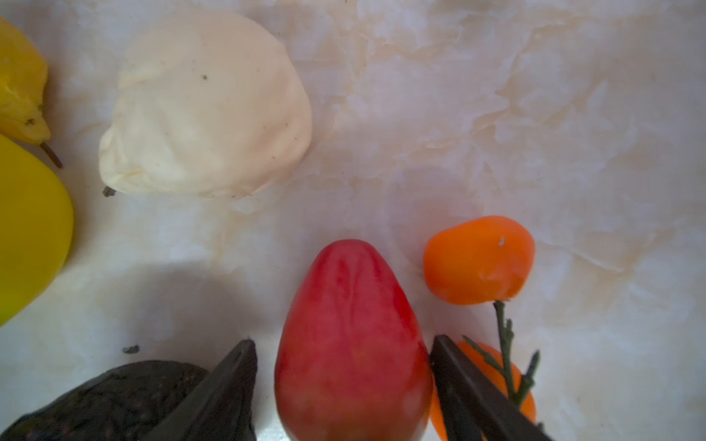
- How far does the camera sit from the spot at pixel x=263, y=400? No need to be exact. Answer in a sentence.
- The z-distance from the camera to the spot at pixel x=263, y=400 is 12 cm.
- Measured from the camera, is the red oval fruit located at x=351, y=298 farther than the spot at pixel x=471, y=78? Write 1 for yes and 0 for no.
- 0
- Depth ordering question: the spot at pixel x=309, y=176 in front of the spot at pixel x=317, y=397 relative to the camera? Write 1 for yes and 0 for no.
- 0
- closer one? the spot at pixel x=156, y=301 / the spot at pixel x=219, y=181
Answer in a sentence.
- Measured from the camera, the closer of the spot at pixel x=156, y=301 and the spot at pixel x=219, y=181 is the spot at pixel x=219, y=181.
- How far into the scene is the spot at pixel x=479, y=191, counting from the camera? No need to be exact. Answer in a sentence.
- The distance from the camera to the spot at pixel x=479, y=191 is 13 cm.
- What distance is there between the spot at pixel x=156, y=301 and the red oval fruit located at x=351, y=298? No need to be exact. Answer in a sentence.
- In the real scene, the spot at pixel x=156, y=301 and the red oval fruit located at x=351, y=298 are separated by 11 cm, point to point.
